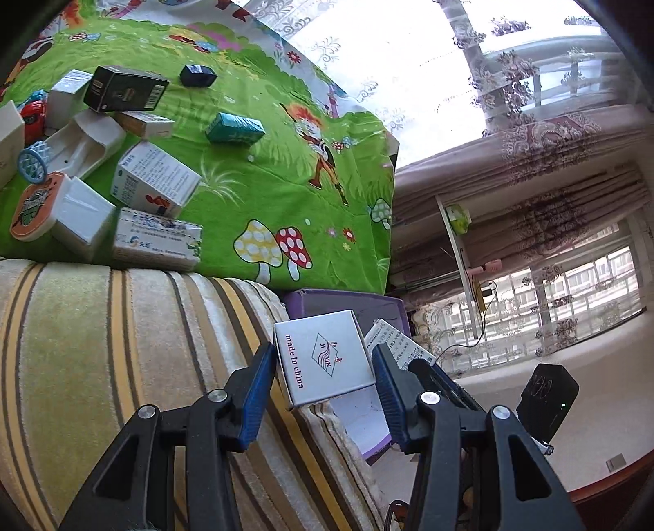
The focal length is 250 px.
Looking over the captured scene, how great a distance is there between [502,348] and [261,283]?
1798mm

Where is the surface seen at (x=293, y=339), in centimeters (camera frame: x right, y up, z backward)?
(-1.3, -2.6, -11.1)

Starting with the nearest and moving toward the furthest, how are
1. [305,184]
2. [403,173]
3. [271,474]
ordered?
[271,474] → [305,184] → [403,173]

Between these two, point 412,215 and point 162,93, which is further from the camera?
point 412,215

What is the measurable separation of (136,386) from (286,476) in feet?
0.280

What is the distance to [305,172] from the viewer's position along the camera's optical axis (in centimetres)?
38.6

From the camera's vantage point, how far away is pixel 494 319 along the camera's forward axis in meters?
1.431

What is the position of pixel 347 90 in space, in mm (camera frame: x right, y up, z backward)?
(80, 620, -639)

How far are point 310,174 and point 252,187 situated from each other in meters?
0.139

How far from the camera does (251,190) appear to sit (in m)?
0.280

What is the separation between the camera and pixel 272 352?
4.40 inches

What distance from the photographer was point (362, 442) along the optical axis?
350mm

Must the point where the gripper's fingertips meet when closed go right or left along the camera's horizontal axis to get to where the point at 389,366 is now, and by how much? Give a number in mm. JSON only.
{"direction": "right", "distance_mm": 28}

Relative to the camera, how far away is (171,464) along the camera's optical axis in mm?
56

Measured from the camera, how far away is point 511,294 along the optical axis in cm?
135.4

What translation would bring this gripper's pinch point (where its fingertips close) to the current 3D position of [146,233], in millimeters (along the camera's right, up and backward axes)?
(-128, 71, -19)

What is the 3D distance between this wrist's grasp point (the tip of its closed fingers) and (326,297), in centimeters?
20.7

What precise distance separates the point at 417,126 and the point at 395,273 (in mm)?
1170

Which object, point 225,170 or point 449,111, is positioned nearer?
point 225,170

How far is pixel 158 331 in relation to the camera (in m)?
0.110

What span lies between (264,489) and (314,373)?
0.066m

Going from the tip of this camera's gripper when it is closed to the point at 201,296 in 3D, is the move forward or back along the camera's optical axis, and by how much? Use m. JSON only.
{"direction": "forward", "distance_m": 0.023}

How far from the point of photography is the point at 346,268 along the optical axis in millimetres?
387

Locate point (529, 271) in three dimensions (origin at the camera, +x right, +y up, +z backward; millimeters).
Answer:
(1381, 77, -1268)

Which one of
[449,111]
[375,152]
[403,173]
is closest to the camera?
[375,152]

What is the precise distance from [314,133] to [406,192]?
691 millimetres

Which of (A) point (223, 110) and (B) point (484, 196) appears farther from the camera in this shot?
(B) point (484, 196)
